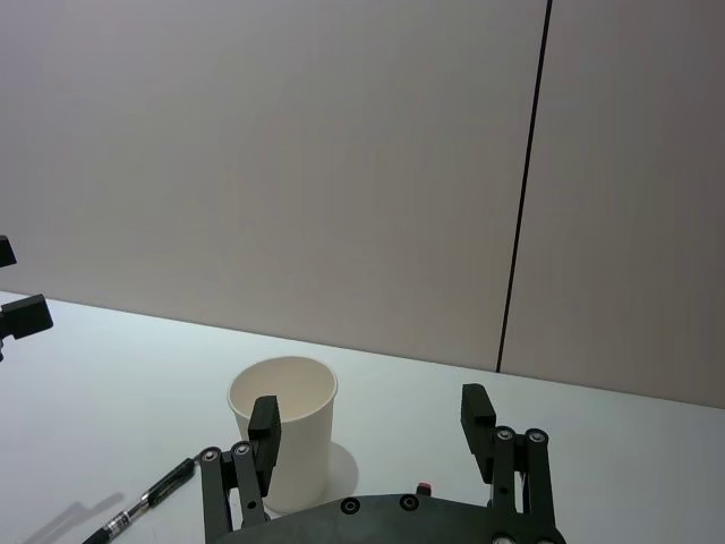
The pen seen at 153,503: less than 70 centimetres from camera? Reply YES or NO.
YES.
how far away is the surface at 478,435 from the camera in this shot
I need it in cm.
About 14.5 centimetres.
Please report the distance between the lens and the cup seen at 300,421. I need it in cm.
Looks like 32.7 centimetres.
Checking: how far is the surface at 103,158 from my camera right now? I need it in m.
I'd estimate 0.604 metres.
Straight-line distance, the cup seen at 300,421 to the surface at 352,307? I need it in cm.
About 26.7 centimetres apart.
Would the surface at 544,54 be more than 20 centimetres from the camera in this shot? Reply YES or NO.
YES.
